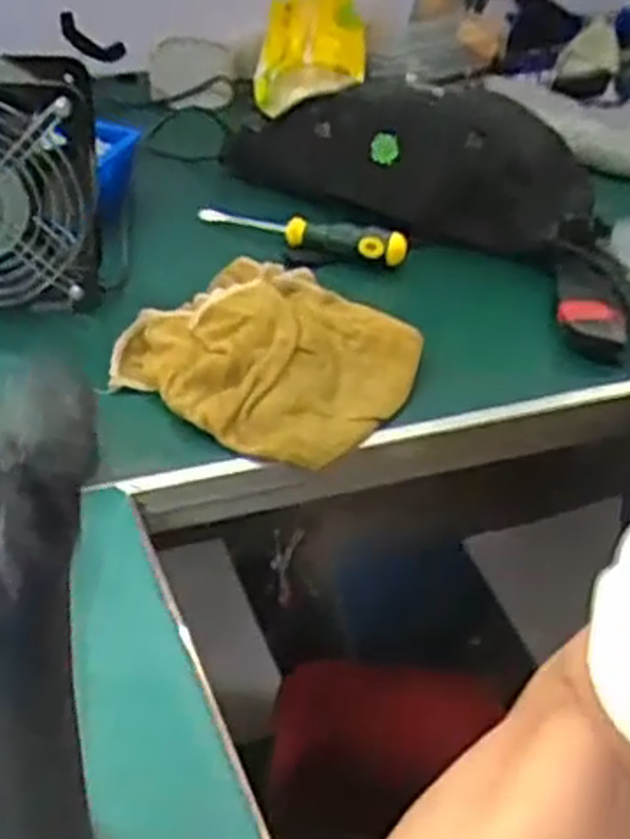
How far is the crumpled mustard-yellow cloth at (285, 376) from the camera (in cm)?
62.6
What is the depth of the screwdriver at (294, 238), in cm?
75.0
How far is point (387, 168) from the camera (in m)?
0.740
